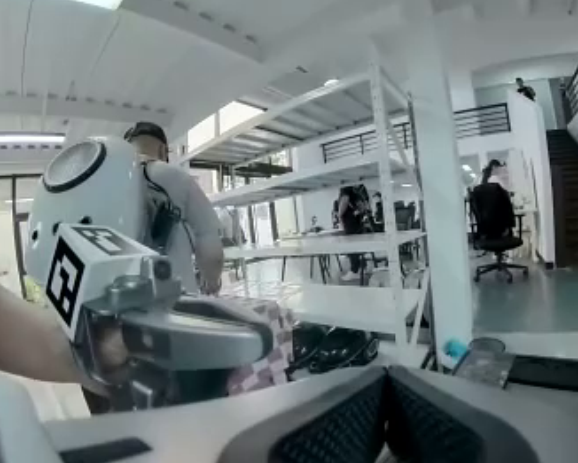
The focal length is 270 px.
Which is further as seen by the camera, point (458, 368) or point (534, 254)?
point (534, 254)

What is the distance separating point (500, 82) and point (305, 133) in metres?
7.564

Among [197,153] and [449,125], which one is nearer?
[449,125]

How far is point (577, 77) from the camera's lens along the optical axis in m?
3.027

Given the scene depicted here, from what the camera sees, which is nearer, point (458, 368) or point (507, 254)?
point (458, 368)

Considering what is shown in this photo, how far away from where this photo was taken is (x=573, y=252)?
6.730ft

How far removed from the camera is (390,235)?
118.1cm

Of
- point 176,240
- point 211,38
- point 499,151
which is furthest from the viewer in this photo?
point 499,151

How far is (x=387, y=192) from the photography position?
116.7 cm

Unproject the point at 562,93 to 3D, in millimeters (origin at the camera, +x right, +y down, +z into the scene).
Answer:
(6072, -3534, 3700)

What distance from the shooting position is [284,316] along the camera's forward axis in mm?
1498

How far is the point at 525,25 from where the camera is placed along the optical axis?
3.569m

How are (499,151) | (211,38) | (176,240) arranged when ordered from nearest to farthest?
(176,240), (211,38), (499,151)

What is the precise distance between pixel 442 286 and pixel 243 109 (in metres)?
6.626

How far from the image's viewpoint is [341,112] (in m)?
1.680

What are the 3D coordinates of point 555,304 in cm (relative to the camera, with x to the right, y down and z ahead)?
(199.6, 59.2, 133.8)

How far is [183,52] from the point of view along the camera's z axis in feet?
7.986

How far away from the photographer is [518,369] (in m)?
0.443

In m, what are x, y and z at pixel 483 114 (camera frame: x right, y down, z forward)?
(4.872, -3.271, 5.494)

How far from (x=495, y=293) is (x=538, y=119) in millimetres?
2196

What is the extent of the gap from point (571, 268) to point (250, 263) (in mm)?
6614

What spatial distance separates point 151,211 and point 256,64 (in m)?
2.289

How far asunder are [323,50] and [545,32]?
6268 millimetres
